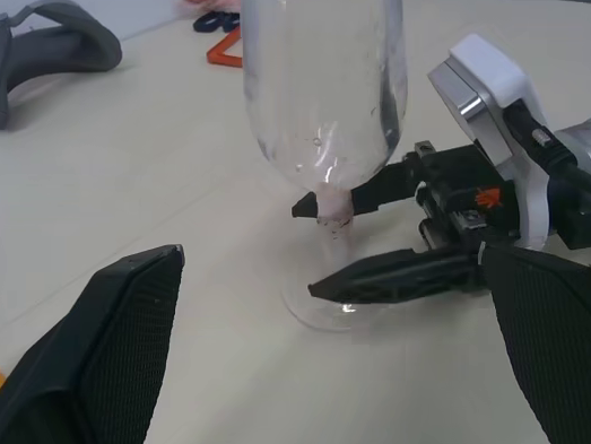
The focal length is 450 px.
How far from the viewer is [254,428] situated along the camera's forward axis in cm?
21.1

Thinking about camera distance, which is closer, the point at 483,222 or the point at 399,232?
the point at 483,222

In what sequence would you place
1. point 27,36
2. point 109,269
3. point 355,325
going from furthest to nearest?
point 27,36 > point 355,325 > point 109,269

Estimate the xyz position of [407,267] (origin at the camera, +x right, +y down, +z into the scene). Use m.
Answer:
(0.051, 0.021, 0.203)

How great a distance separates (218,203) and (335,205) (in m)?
0.136

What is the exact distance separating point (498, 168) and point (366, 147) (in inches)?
2.48

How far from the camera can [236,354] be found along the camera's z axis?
0.241 metres

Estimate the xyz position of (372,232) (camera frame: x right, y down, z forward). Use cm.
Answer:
(5.0, 0.7, 29.3)

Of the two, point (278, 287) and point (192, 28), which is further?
point (192, 28)

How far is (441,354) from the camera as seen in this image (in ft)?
0.747

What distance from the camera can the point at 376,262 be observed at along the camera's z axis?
8.27 inches

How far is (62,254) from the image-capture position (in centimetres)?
31.1

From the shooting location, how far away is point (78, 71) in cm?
53.7

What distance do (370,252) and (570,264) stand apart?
0.203 metres

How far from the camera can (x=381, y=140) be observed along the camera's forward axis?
7.19 inches

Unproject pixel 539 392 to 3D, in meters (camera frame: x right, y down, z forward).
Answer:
(0.044, 0.031, 0.080)

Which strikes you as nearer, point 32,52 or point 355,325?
point 355,325

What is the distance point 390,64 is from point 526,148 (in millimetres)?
59

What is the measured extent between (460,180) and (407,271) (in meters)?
0.054

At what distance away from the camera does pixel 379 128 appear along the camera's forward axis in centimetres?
17.9

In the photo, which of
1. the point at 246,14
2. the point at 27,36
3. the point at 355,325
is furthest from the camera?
the point at 27,36

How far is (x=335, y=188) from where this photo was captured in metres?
0.197

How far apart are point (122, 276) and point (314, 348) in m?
0.179
